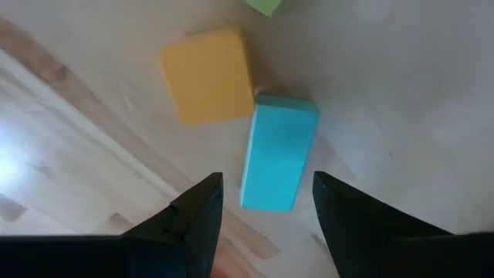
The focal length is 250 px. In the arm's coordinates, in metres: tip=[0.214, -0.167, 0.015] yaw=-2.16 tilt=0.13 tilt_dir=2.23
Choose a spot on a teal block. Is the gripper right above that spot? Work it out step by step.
Teal block: at (278, 155)
Where the gripper would land: (270, 165)
Error right in the picture ≈ 0.003 m
Error up in the picture ≈ 0.006 m
Picture right, in the arm's axes = (cos(yaw), sin(yaw)) = (cos(-2.16), sin(-2.16)) = (-0.556, -0.831)
Picture up, in the arm's axes = (-sin(yaw), cos(yaw)) = (0.831, -0.556)
Move = error right × picture right + error up × picture up = 0.003 × (-0.556, -0.831) + 0.006 × (0.831, -0.556) = (0.003, -0.006) m
Target = tip + move = (0.214, -0.167) + (0.003, -0.006) = (0.217, -0.173) m
Length of the move = √(0.003² + (-0.006)²) = 0.007 m
Lined up (within 0.02 m)? 0.007 < 0.02, so yes
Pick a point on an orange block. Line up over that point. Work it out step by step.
Orange block: at (209, 73)
Where the gripper would land: (270, 165)
Error right in the picture ≈ -0.024 m
Error up in the picture ≈ 0.048 m
Picture right, in the arm's axes = (cos(yaw), sin(yaw)) = (cos(-2.16), sin(-2.16)) = (-0.556, -0.831)
Picture up, in the arm's axes = (-sin(yaw), cos(yaw)) = (0.831, -0.556)
Move = error right × picture right + error up × picture up = -0.024 × (-0.556, -0.831) + 0.048 × (0.831, -0.556) = (0.053, -0.007) m
Target = tip + move = (0.214, -0.167) + (0.053, -0.007) = (0.267, -0.174) m
Length of the move = √(0.053² + (-0.007)²) = 0.053 m
Already lined up (within 0.02 m)? 0.053 ≥ 0.02, so no
